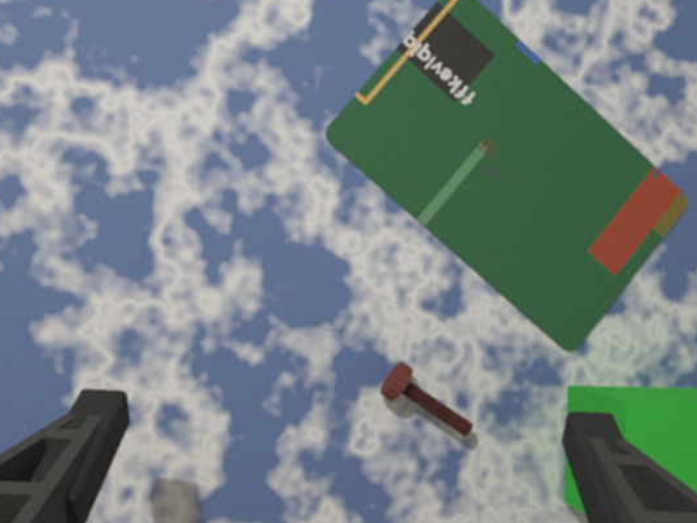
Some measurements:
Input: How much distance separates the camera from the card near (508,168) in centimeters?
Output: 19.9 centimeters.
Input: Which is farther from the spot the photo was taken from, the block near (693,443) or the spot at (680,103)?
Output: The spot at (680,103).
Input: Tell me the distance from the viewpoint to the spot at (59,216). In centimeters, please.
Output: 18.2 centimeters.
